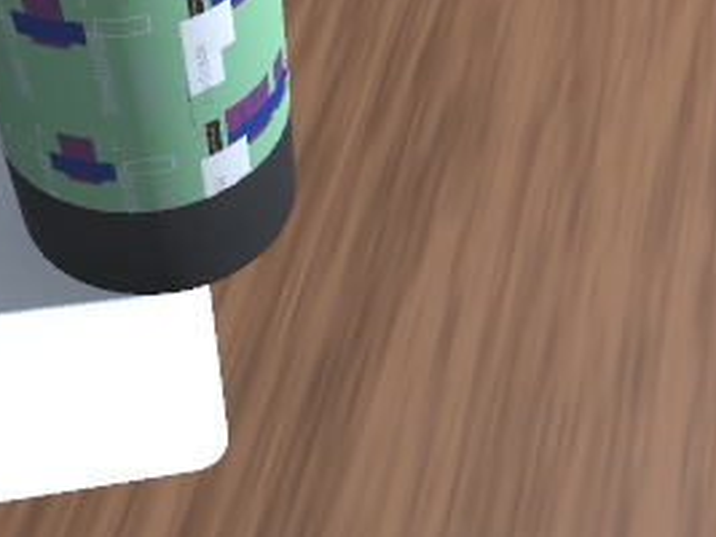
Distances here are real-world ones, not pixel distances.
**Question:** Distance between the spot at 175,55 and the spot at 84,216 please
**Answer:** 7.1 cm

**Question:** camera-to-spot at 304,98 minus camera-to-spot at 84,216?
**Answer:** 7.8 cm

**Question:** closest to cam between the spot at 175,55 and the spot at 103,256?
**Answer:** The spot at 175,55

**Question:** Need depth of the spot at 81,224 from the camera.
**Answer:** 46.0 cm

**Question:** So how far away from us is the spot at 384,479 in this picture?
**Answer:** 44.2 cm

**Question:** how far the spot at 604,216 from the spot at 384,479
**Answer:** 12.2 cm

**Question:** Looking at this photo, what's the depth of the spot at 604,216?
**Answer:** 50.0 cm

